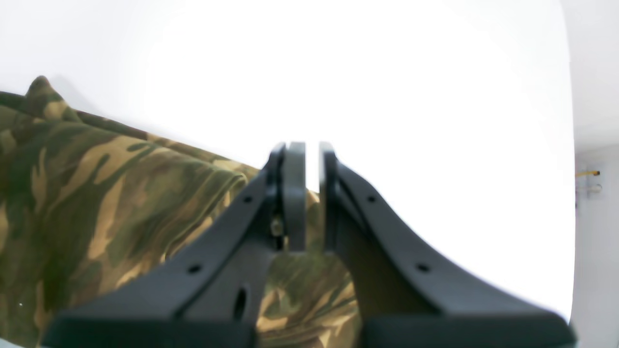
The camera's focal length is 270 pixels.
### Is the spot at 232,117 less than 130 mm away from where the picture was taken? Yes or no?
no

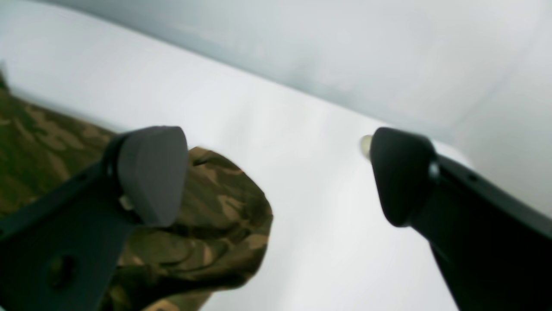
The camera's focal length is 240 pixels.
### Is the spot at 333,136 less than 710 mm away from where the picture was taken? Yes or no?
yes

